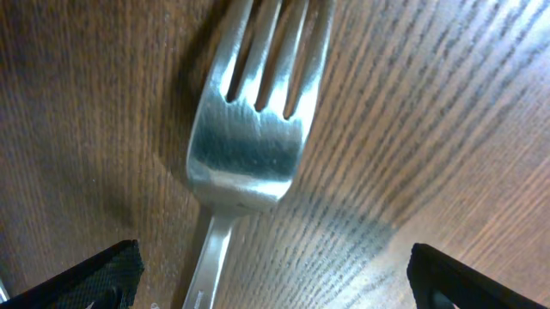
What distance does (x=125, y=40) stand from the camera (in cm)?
6.8

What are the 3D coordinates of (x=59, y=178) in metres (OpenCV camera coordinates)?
(-0.069, 0.008, 0.089)

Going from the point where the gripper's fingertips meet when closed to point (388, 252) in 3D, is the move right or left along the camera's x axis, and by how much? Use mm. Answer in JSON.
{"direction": "right", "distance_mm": 45}

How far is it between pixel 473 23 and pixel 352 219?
0.07 metres

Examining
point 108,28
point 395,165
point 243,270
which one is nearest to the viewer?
point 108,28

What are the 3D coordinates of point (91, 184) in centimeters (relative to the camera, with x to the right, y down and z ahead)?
(-5.9, 1.0, 9.0)

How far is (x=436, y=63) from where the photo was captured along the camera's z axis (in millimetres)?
72

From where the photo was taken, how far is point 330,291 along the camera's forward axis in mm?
120

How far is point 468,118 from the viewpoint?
0.08 meters

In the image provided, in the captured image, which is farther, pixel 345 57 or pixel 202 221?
pixel 202 221

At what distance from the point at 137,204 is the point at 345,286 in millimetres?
90

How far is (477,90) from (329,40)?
0.04 metres

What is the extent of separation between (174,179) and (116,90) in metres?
0.03

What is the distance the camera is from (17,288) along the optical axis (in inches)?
4.64

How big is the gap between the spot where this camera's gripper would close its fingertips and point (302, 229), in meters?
0.01

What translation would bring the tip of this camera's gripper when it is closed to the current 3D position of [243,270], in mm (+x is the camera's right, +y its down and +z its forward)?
(-11, 13, 18)

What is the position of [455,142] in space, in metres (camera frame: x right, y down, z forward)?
(0.055, -0.003, 0.083)

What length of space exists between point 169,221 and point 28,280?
0.240ft

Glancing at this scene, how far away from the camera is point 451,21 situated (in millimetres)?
67

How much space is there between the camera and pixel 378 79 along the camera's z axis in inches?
2.90

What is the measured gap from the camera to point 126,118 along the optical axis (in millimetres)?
79

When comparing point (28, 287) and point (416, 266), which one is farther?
point (28, 287)

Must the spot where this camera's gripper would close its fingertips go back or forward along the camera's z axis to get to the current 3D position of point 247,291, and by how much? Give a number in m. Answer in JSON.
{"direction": "forward", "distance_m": 0.024}

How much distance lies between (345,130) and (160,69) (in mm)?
53

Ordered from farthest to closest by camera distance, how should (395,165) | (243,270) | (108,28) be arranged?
(243,270)
(395,165)
(108,28)

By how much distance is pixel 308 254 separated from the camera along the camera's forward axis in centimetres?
10.7
